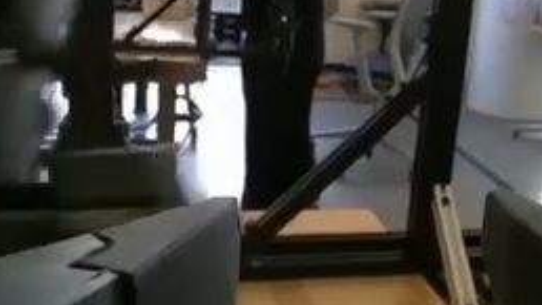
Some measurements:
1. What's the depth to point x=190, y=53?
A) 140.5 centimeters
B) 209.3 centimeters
B) 209.3 centimeters
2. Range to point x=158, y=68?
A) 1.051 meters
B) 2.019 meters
B) 2.019 meters
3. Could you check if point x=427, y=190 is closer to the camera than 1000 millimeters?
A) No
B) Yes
B) Yes
